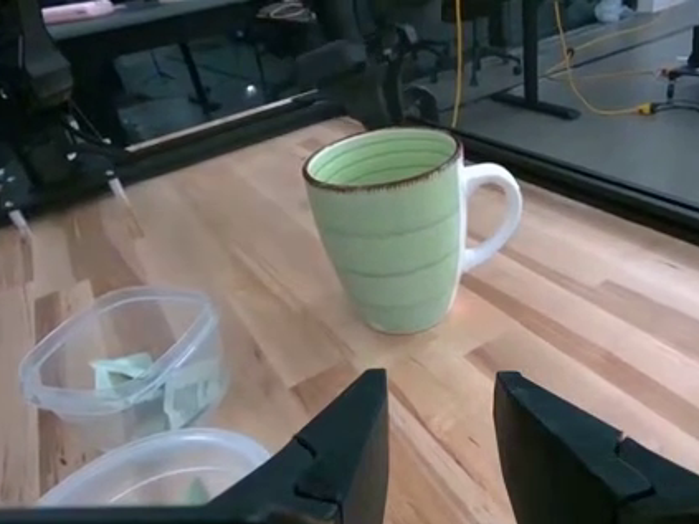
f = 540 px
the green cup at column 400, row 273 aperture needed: 11.6 cm
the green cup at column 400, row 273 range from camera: 30.2 cm
